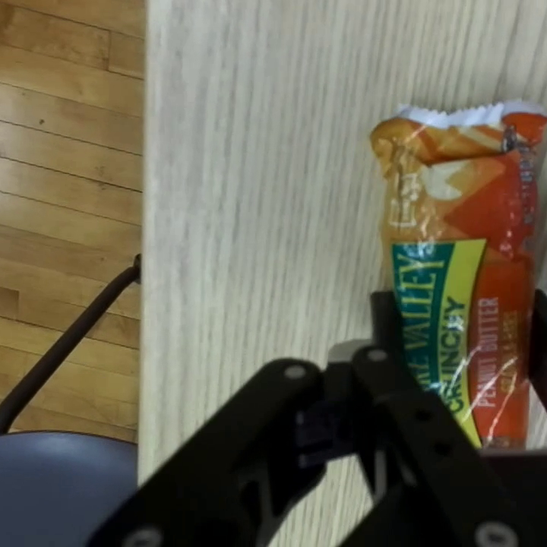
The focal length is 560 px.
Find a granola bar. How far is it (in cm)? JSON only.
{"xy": [460, 205], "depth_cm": 14.2}
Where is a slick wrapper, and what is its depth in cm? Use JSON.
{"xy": [504, 286], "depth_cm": 14.8}
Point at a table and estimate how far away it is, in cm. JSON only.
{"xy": [261, 228], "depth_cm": 17.3}
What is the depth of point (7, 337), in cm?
114.8
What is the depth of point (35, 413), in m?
1.218
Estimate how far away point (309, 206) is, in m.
0.170
